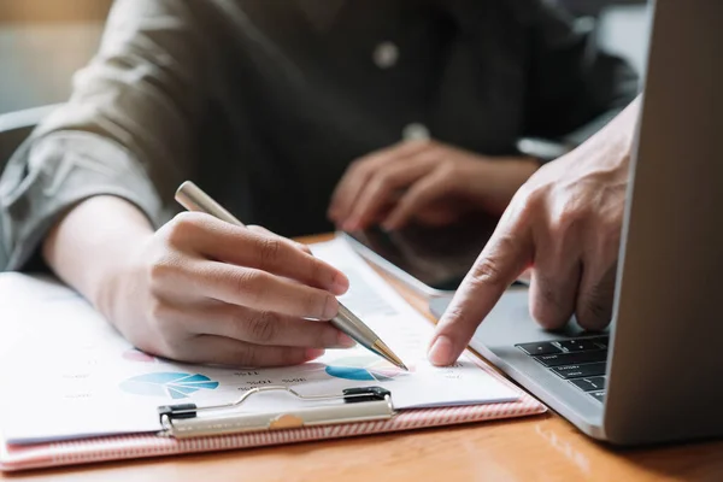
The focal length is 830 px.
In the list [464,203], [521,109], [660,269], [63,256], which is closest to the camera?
[660,269]

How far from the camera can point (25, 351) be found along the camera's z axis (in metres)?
0.55

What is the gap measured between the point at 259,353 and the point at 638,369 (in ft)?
0.77

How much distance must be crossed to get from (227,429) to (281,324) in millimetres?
99

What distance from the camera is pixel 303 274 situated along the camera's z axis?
527mm

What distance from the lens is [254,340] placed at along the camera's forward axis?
522 mm

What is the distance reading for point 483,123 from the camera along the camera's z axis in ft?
4.17

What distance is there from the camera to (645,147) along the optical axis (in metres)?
0.38

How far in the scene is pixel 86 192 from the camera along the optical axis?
74cm

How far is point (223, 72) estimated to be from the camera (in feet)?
3.71

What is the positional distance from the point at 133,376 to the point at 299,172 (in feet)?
2.28

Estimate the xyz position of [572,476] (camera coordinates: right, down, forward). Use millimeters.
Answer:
(106, 118, 416)

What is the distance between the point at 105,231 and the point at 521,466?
395 mm

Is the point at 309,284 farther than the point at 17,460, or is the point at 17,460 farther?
the point at 309,284

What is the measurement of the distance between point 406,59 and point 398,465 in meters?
0.90

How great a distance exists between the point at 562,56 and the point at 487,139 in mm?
210

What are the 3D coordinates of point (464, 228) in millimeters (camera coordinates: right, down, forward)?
(119, -15, 959)

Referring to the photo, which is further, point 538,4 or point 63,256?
point 538,4

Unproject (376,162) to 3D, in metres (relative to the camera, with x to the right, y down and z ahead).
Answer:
(0.02, -0.10, 1.01)

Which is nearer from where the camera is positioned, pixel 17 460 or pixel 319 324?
pixel 17 460

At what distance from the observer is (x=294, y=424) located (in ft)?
1.47

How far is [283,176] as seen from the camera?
1.19m

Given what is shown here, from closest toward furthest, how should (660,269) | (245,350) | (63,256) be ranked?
1. (660,269)
2. (245,350)
3. (63,256)
